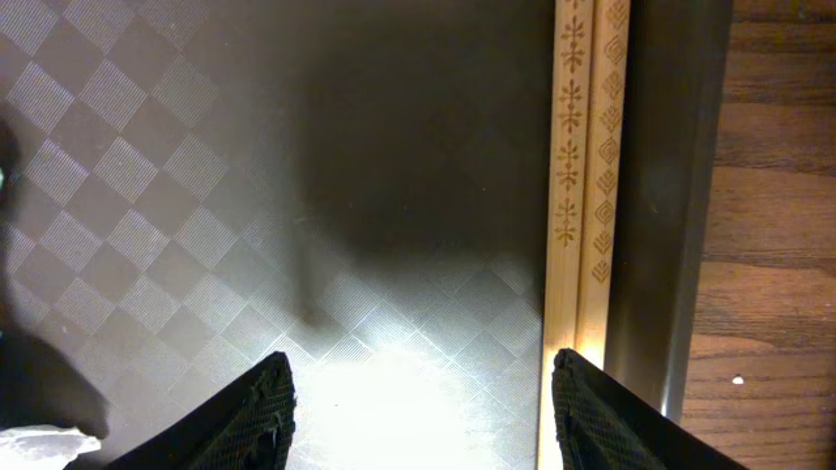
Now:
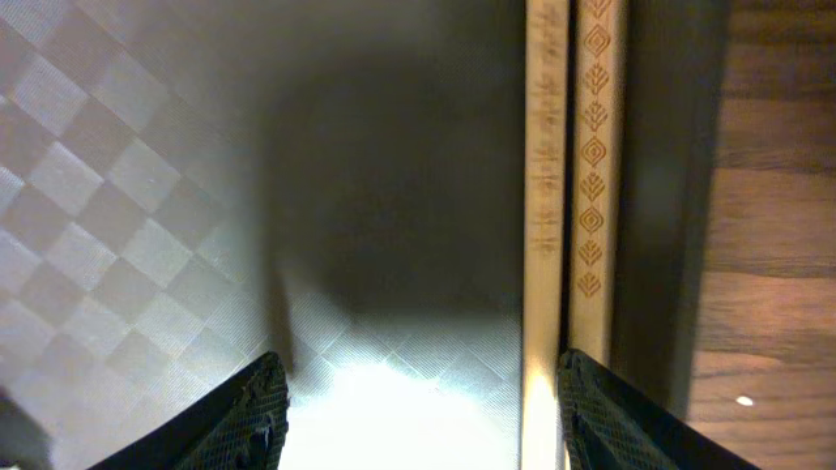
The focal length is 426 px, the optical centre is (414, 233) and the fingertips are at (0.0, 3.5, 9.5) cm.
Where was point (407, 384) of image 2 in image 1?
[428, 360]
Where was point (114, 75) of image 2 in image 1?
[171, 77]
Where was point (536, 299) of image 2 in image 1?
[556, 286]
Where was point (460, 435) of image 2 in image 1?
[476, 408]
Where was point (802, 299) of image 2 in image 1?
[793, 288]
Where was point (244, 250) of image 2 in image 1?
[284, 235]
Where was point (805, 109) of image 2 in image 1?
[798, 112]
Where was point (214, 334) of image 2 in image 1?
[255, 312]
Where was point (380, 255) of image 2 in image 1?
[408, 241]
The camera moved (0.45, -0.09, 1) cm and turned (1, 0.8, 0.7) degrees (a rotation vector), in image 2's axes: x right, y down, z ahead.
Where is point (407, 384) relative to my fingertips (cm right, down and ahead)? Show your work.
Same point in image 1: (428, 360)
Lens distortion: small
Without the rotation = (428, 360) rotated by (-1, -0.8, -0.7) degrees = (424, 368)
Parallax in x = 424 − 407 = 17 px
Pixels from centre = 424 − 414 = 10 px
Depth = (focal length × move right − pixels from centre × move ahead) / parallax = (426 × 0.45 − 10 × 1) / 17 = (191.7 − 10) / 17 = 181.7 / 17 = 10.7 cm
Right of the camera = (x − centre x) × depth / focal length = (407 − 414) × 10.7 / 426 = -0.2 cm
Down from the camera = (y − centre y) × depth / focal length = (384 − 233) × 10.7 / 426 = 3.8 cm
From the fingertips = (right, down, depth) − fingertips = (-0.2, 3.8, 10.7) − (0.0, 3.5, 9.5) = (-0.2, 0.3, 1.2) cm
Between the fingers? maybe
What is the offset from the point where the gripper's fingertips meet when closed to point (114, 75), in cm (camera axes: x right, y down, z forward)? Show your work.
Same point in image 1: (171, 77)
Lens distortion: small
Without the rotation = (171, 77) rotated by (-1, -0.8, -0.7) degrees = (163, 87)
Parallax in x = 163 − 114 = 49 px
Pixels from centre = 163 − 414 = -251 px
Depth = (focal length × move right − pixels from centre × move ahead) / parallax = (426 × 0.45 − (-251) × 1) / 49 = (191.7 − (-251)) / 49 = 442.7 / 49 = 9.0 cm
Right of the camera = (x − centre x) × depth / focal length = (114 − 414) × 9.0 / 426 = -6.3 cm
Down from the camera = (y − centre y) × depth / focal length = (75 − 233) × 9.0 / 426 = -3.3 cm
From the fingertips = (right, down, depth) − fingertips = (-6.3, -3.3, 9.0) − (0.0, 3.5, 9.5) = (-6.3, -6.8, -0.5) cm
Between the fingers? no
